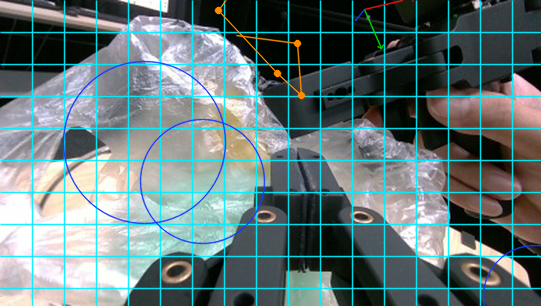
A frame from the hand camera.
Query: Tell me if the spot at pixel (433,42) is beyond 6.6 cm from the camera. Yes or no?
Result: yes
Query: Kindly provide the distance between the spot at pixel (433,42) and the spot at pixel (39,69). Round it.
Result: about 242 cm
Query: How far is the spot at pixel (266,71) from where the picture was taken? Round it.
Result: about 171 cm
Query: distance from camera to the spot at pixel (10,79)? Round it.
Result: about 161 cm
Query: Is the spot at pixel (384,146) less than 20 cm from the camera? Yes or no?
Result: yes
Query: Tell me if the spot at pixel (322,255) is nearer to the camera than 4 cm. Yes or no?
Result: no
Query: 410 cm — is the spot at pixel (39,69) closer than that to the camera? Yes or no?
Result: yes
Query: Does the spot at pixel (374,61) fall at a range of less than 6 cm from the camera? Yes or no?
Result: no
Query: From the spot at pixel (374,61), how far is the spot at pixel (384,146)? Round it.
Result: about 4 cm
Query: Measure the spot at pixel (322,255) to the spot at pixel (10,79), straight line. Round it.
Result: about 222 cm
